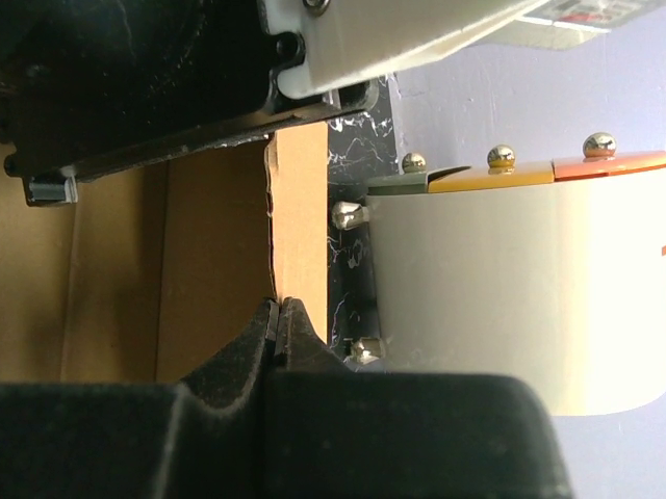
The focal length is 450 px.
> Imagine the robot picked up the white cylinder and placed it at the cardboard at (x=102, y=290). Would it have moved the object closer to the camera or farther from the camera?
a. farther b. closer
b. closer
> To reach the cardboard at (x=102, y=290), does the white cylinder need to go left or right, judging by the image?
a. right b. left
b. left
